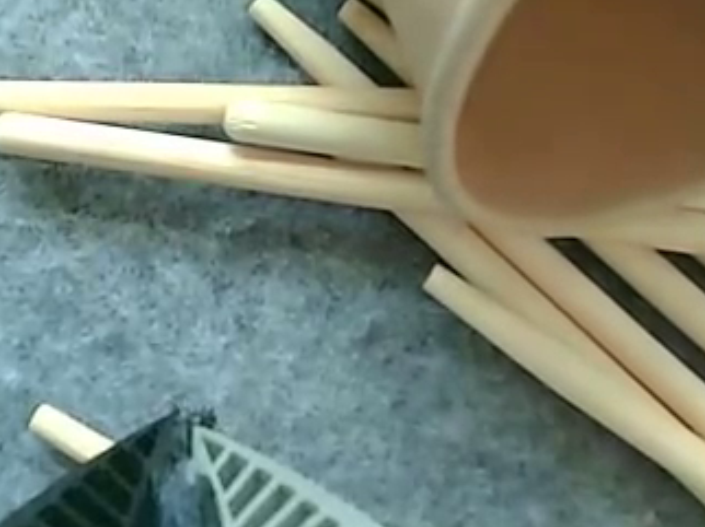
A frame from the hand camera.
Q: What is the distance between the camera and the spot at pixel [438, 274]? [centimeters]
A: 13.4 cm.
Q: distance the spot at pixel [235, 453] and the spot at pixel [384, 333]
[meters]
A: 0.030 m.
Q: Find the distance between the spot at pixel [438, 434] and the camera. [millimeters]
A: 137 mm.
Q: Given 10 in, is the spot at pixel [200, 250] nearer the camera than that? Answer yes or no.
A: Yes.
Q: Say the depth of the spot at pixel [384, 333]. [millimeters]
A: 139 mm.
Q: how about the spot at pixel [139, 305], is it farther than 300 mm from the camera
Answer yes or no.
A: No.
